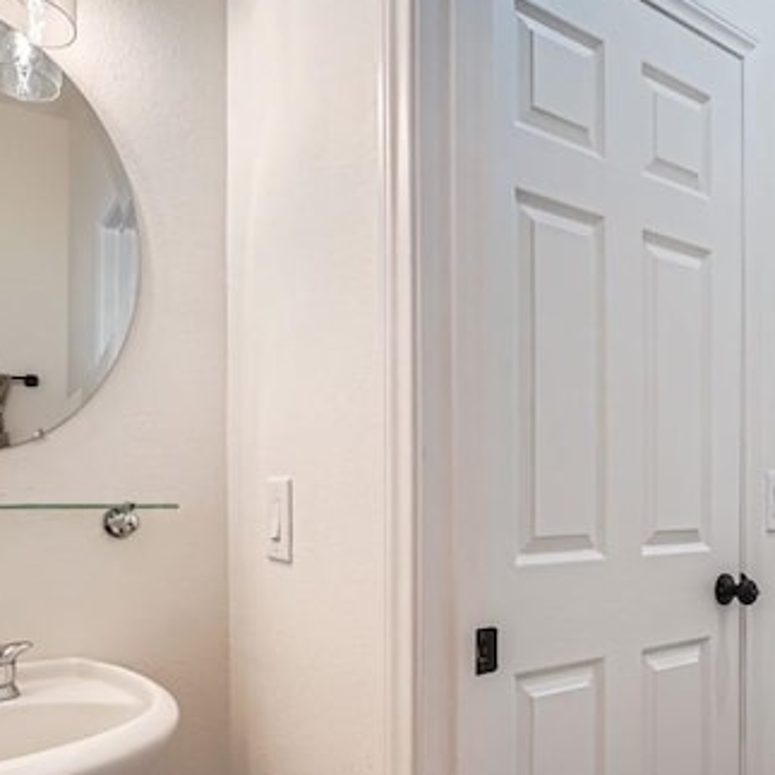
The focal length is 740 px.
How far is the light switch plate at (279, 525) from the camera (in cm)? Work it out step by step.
Endpoints: (280, 476), (279, 563)
Actual size ≈ 15.1 cm
Apparent size = √((280 - 279)² + (563 - 476)²) = 87 px
Distance from the camera = focal length · actual size / apparent size = 740 · 15.1 / 87 = 128.4 cm
